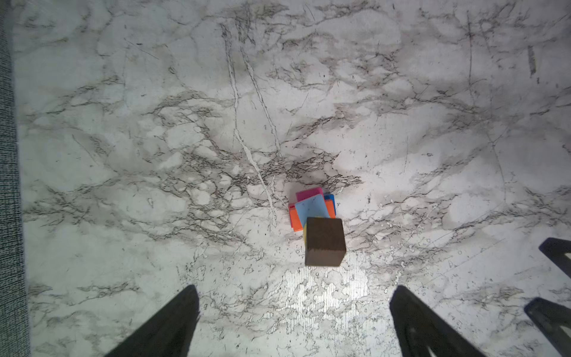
how far is the hand from the dark brown block at the finger tips
(in inches) Roughly 2.4 inches
